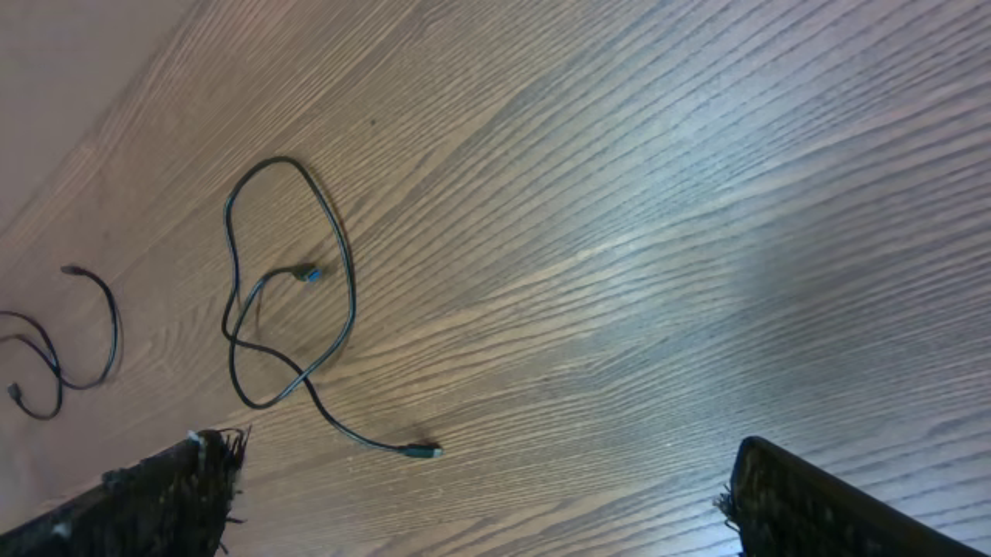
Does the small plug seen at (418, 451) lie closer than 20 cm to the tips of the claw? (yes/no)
no

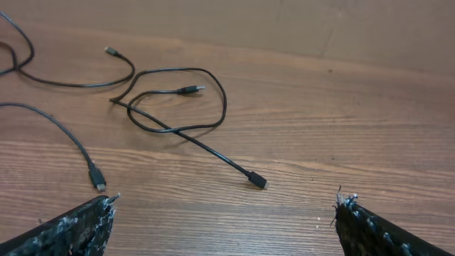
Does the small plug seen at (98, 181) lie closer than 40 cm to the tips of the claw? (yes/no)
yes

